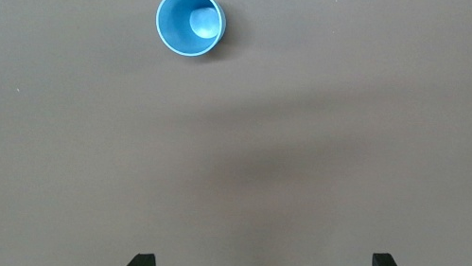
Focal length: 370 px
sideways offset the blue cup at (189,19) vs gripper Left by 13.4 cm.
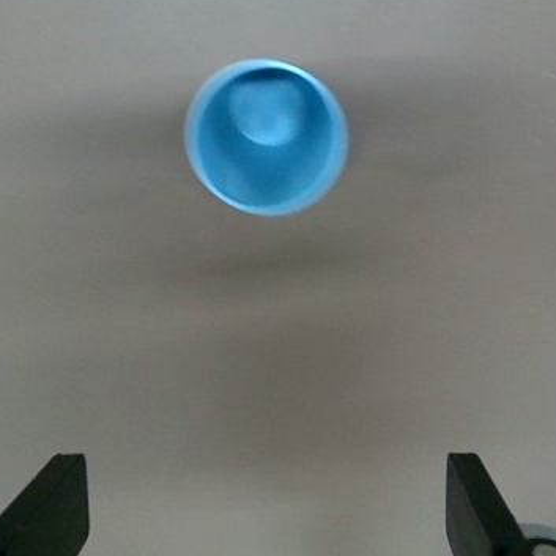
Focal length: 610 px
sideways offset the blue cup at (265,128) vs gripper Left by 1.9 cm.
